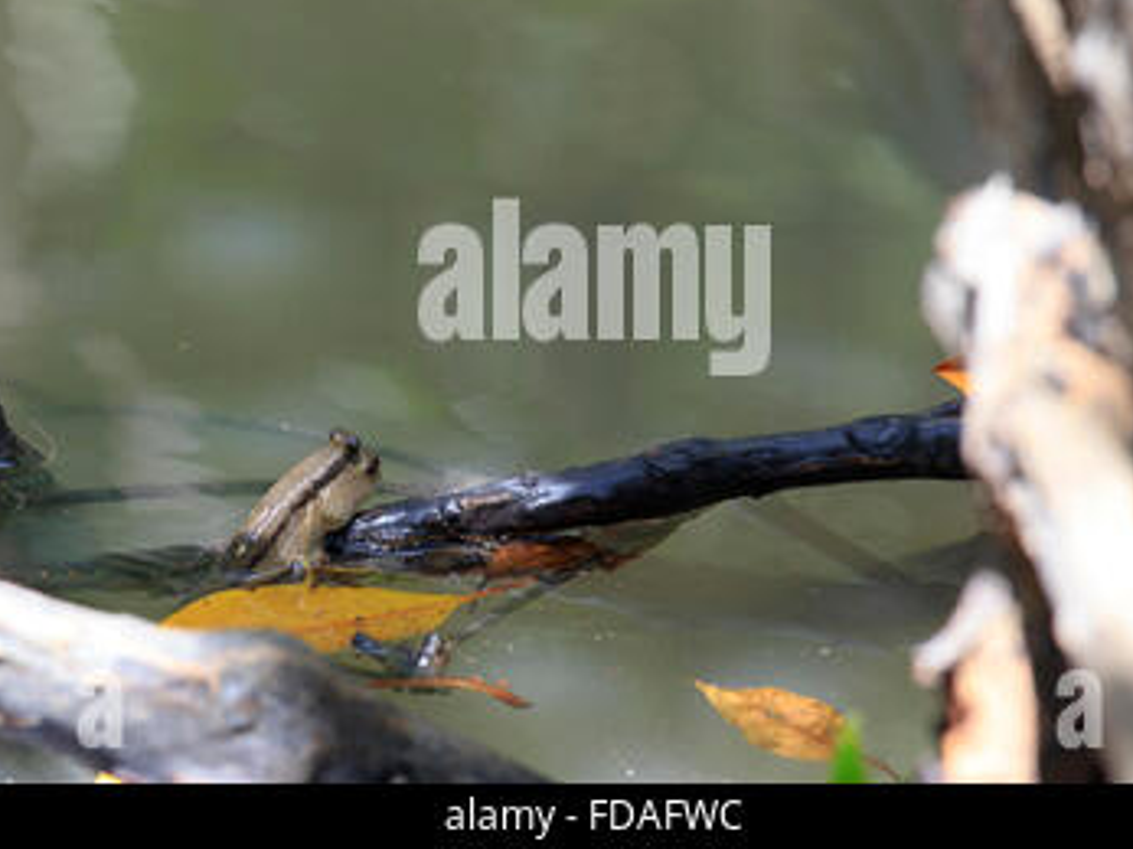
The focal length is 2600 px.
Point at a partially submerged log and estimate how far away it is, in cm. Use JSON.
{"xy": [654, 484], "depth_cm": 74.9}
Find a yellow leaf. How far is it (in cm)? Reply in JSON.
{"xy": [321, 612], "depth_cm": 71.8}
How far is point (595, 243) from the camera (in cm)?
89.1
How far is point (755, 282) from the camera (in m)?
0.89
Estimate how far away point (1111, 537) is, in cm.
47.4
